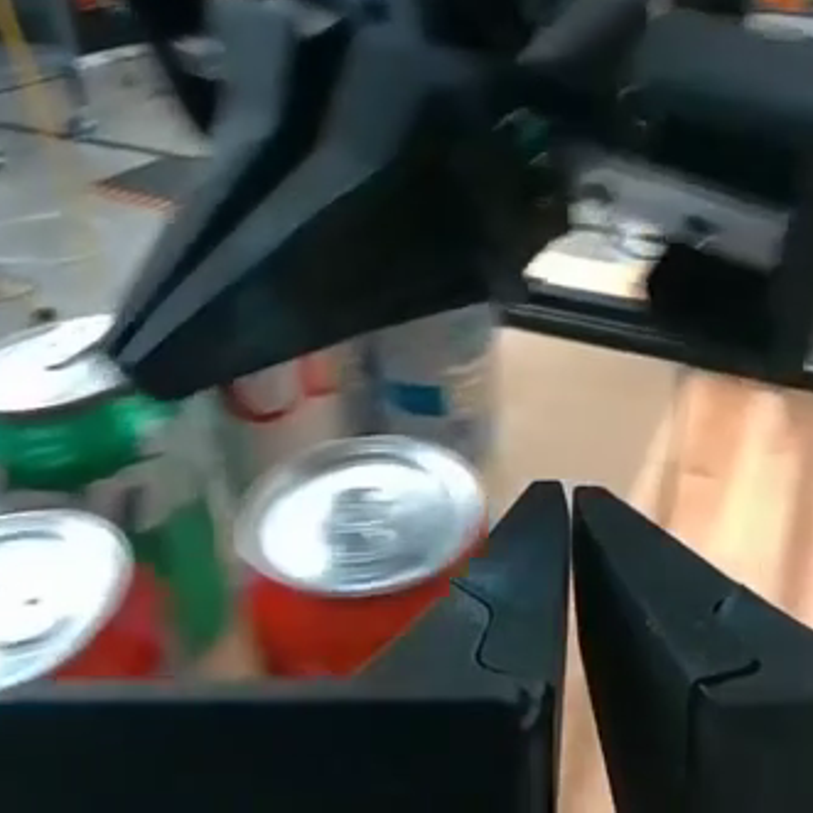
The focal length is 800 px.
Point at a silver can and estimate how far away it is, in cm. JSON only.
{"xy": [435, 386], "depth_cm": 36.6}
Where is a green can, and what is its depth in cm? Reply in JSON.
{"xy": [82, 445], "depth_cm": 22.8}
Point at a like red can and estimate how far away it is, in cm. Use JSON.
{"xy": [359, 521], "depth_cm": 18.5}
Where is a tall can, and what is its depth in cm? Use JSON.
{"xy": [15, 605], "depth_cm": 16.2}
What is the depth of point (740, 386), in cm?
70.2
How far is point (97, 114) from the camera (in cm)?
395.5
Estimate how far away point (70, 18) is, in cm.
370.9
